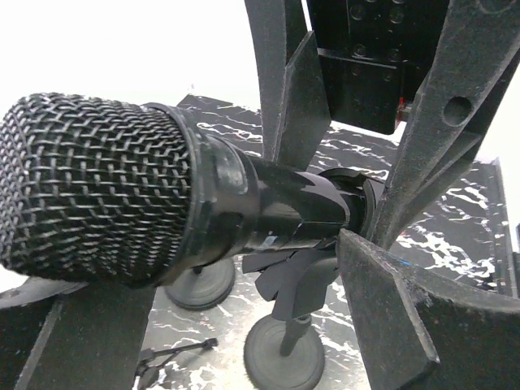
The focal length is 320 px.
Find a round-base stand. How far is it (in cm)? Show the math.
Location: (203, 288)
Edge pixels: (169, 298), (234, 278)
Span in pixels = √((234 − 169)² + (298 − 278)²) = 68 px
Actual span ≈ 10.0 cm
Depth = focal length × actual span / span in pixels = 320 × 10.0 / 68 = 47.1 cm
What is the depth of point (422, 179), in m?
0.12
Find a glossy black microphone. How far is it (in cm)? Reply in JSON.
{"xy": [118, 192], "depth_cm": 6.5}
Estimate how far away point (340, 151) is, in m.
0.69
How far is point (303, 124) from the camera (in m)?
0.16
